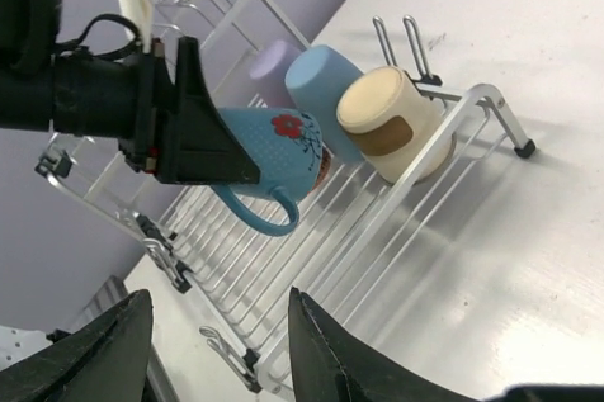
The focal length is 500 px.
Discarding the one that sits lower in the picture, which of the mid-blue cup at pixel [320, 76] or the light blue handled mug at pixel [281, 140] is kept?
the mid-blue cup
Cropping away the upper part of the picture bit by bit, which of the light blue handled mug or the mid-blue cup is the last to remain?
the light blue handled mug
